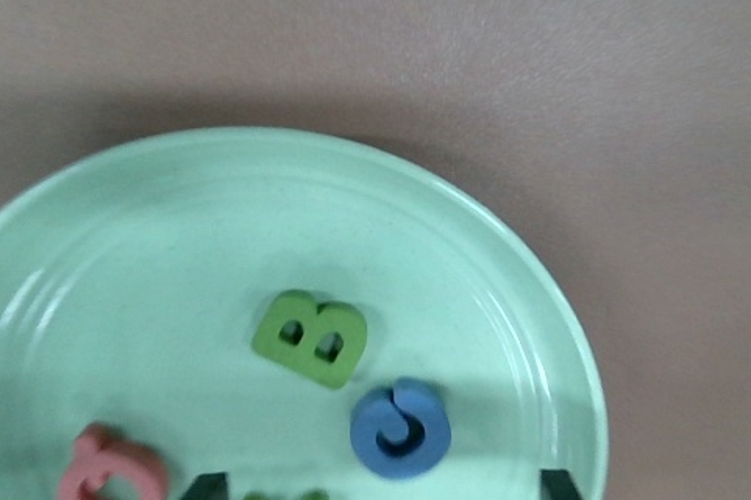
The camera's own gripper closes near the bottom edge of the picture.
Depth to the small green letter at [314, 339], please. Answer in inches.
7.0 inches
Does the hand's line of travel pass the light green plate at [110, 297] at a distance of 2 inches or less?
no
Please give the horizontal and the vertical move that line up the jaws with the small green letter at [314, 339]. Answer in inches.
left by 0.8 inches and up by 1.5 inches
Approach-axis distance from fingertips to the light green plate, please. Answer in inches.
0.7 inches
